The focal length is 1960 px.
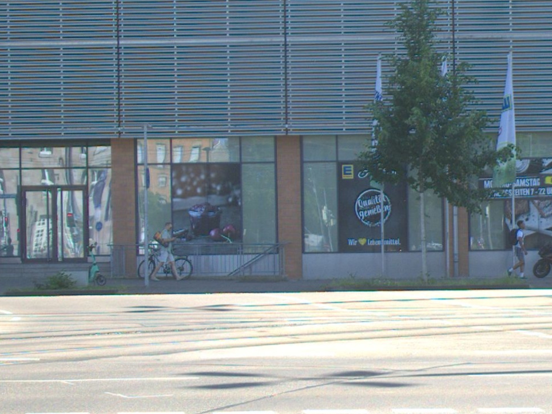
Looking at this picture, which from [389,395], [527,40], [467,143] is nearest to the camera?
[389,395]

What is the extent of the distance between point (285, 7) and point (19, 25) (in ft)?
28.4

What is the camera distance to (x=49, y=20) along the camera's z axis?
209 feet

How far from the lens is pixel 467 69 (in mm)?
62238

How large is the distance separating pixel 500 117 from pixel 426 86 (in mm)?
2328

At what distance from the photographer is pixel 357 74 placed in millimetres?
62542

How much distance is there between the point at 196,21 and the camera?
2485 inches

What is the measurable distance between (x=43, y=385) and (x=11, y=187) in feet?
160

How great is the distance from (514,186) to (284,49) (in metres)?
8.58

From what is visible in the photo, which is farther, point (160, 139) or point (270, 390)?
point (160, 139)

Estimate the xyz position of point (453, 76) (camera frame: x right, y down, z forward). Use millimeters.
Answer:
(4941, -3613, 54438)

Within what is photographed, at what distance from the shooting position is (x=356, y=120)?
6257cm

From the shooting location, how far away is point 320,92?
62633mm

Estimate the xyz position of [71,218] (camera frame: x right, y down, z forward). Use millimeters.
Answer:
(-6821, 386, 66067)

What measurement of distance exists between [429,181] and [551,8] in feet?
34.0

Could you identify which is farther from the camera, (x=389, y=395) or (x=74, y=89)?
(x=74, y=89)

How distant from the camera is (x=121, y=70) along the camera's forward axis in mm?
63320

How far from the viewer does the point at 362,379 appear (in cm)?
1796

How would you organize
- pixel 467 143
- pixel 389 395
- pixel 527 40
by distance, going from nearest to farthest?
pixel 389 395, pixel 467 143, pixel 527 40

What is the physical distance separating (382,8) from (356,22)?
0.98 m

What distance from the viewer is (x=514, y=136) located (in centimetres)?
6279

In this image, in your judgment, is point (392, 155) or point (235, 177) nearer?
point (392, 155)

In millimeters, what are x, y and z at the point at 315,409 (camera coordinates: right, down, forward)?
(306, 1573, 15277)
